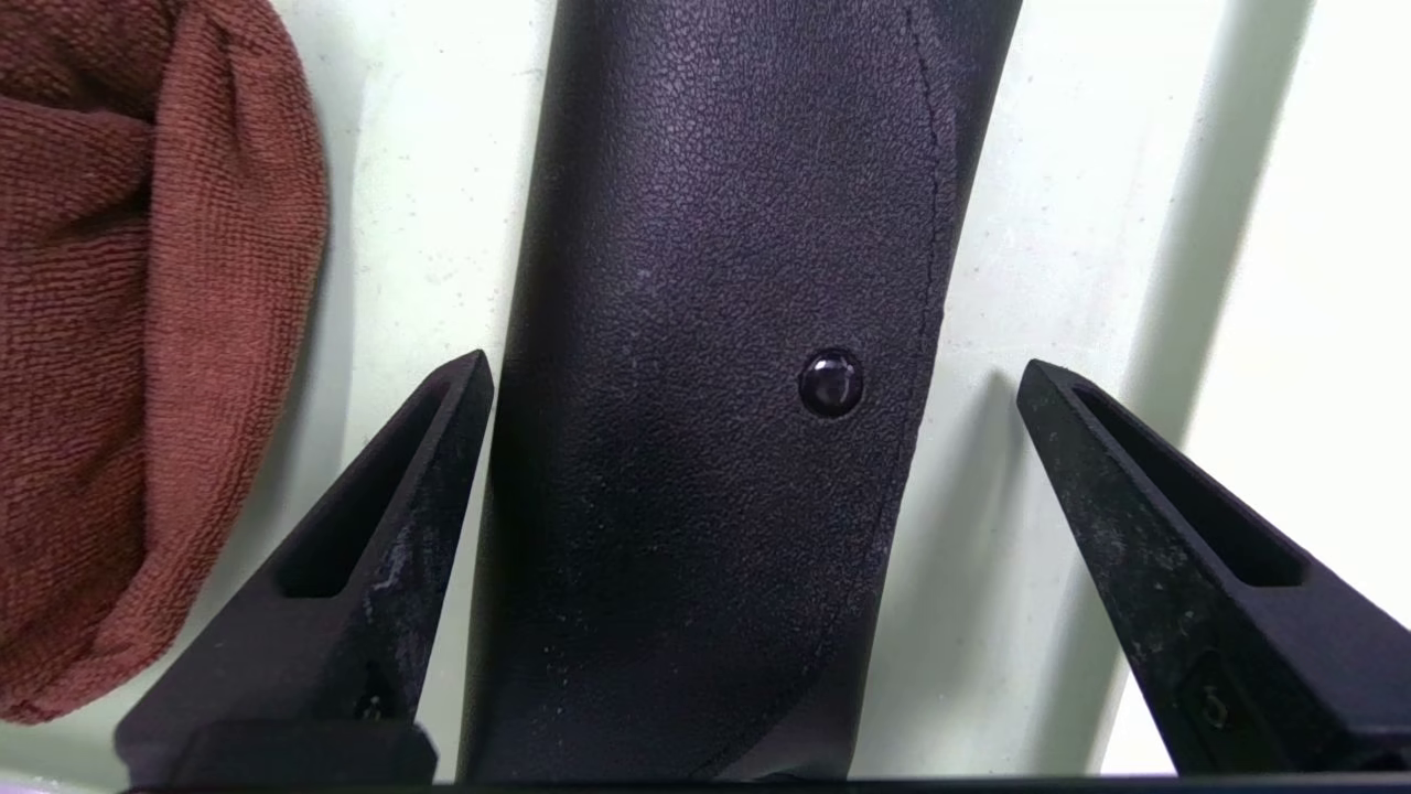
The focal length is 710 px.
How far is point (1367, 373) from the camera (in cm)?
12.8
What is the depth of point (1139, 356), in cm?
12.9
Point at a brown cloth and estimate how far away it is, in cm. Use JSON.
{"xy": [159, 133], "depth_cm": 10.9}
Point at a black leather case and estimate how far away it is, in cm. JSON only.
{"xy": [762, 130], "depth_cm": 9.6}
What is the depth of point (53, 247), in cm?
9.9
